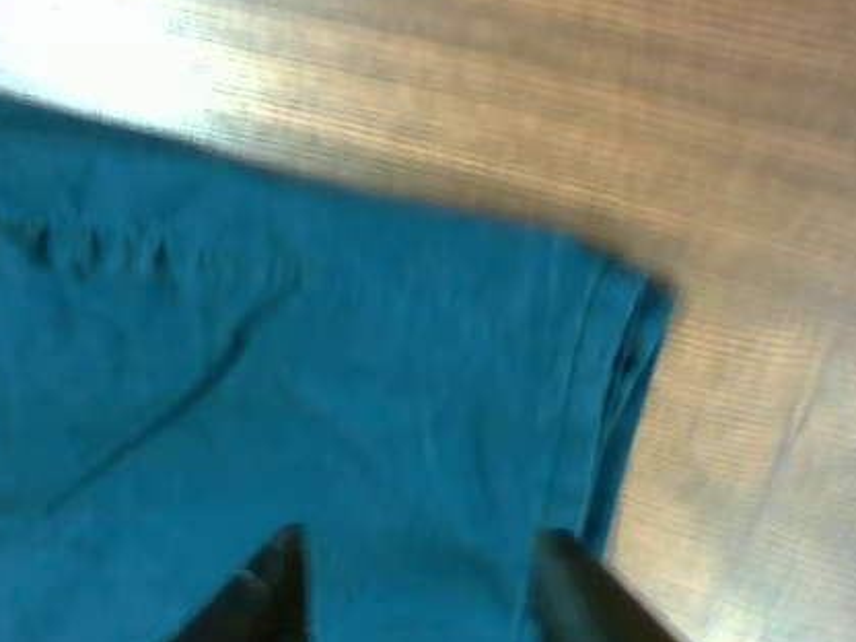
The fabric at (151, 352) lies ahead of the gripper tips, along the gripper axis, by 10.5 centimeters.
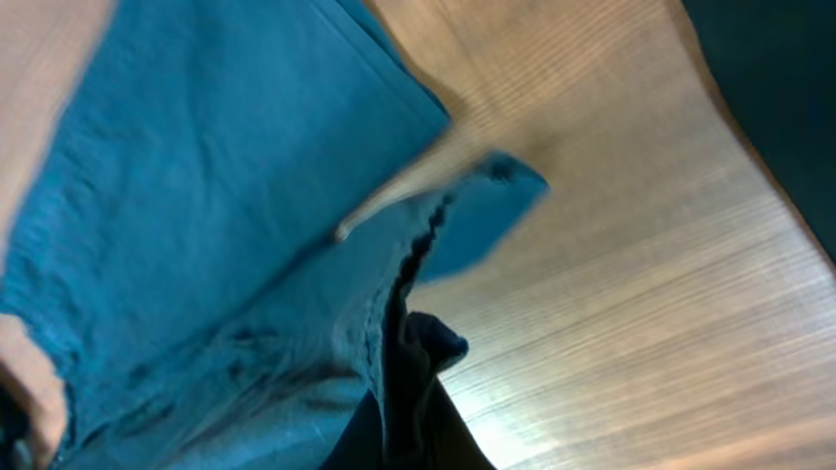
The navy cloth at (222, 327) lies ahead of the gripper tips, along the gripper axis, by 21.6 centimeters.
